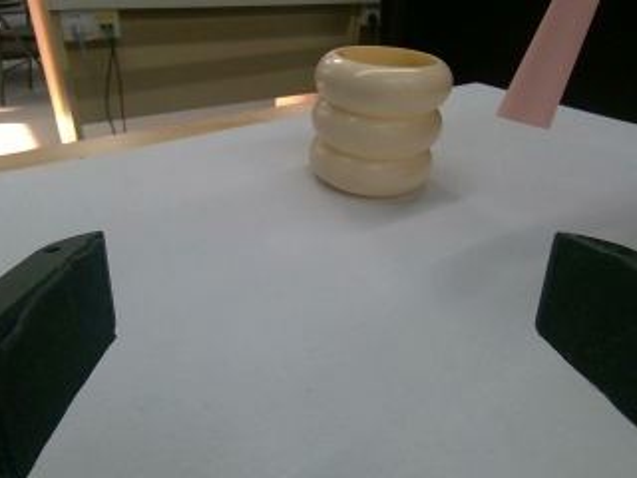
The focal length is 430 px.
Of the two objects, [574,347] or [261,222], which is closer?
[574,347]

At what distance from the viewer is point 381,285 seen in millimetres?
262

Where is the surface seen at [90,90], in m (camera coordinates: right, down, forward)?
(-0.761, -0.497, 1.375)

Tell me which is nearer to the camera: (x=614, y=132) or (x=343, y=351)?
(x=343, y=351)

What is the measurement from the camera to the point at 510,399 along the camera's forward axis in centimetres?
20.2

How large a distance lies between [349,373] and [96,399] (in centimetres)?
11.3

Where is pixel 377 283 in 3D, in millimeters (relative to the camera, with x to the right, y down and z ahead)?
(34, 27, 263)

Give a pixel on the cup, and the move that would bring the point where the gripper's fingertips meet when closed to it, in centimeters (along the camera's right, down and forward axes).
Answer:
(379, 120), offset (4.4, -8.8, 20.7)

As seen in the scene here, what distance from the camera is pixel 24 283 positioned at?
64 millimetres

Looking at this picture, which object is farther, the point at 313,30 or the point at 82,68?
the point at 313,30

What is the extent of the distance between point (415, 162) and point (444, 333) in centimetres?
15.5

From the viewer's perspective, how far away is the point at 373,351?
0.217 metres

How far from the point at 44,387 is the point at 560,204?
394mm

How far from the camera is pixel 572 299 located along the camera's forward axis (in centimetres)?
9.1

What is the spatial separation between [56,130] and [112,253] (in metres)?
2.453

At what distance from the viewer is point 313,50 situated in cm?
180.3

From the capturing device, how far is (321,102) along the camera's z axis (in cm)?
34.1

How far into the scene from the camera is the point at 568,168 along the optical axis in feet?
1.435
